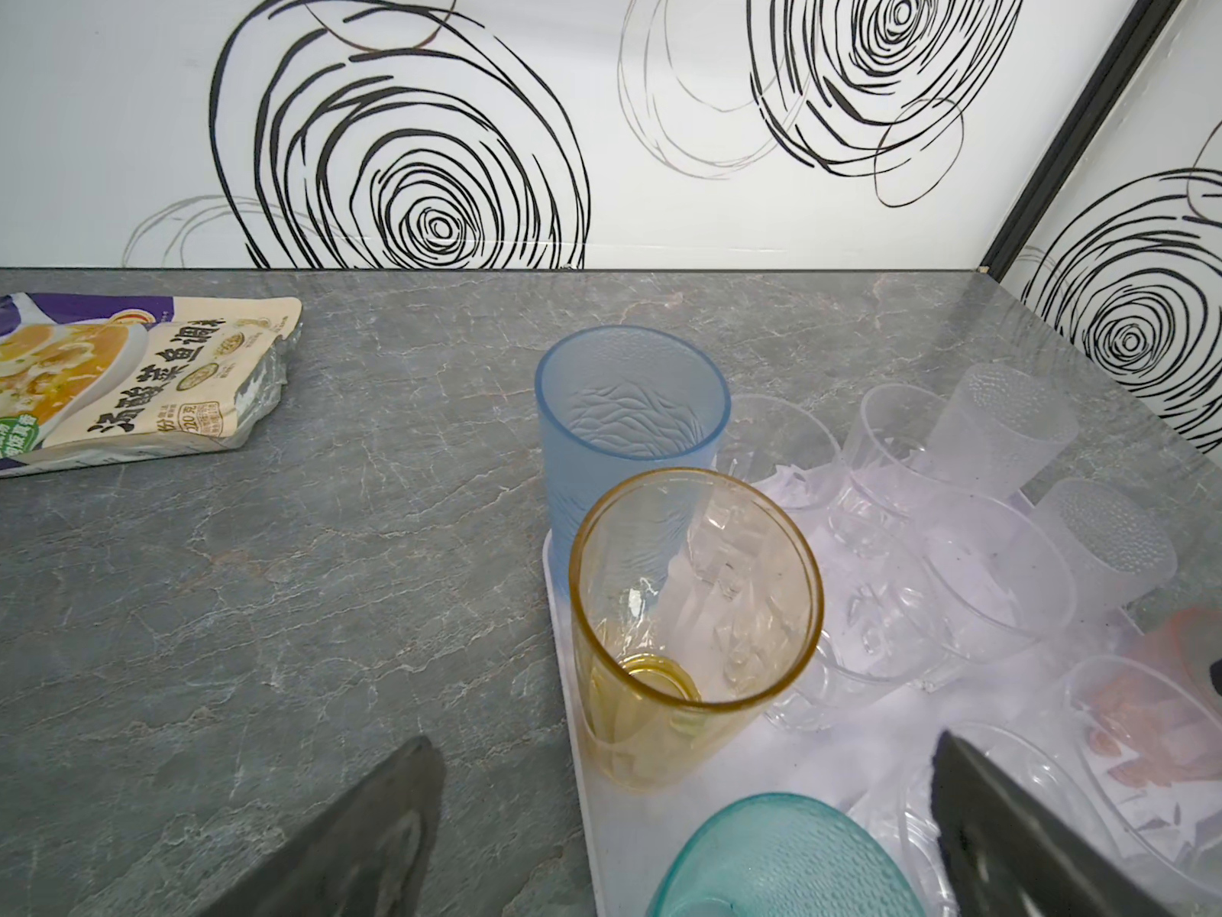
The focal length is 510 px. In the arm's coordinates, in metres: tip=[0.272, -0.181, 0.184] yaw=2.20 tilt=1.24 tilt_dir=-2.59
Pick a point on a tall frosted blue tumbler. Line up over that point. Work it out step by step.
Tall frosted blue tumbler: at (603, 390)
Spot straight below the gripper: (604, 887)
Error right in the picture ≈ -0.029 m
Error up in the picture ≈ 0.166 m
Picture right, in the arm's axes = (cos(yaw), sin(yaw)) = (cos(2.20), sin(2.20)) = (-0.589, 0.808)
Picture up, in the arm's axes = (-sin(yaw), cos(yaw)) = (-0.808, -0.589)
Move = error right × picture right + error up × picture up = -0.029 × (-0.589, 0.808) + 0.166 × (-0.808, -0.589) = (-0.117, -0.121) m
New position = tip + move = (0.272, -0.181) + (-0.117, -0.121) = (0.155, -0.302) m
Length of the move = √((-0.117)² + (-0.121)²) = 0.168 m
Lined up already (within 0.02 m)? 0.168 ≥ 0.02, so no
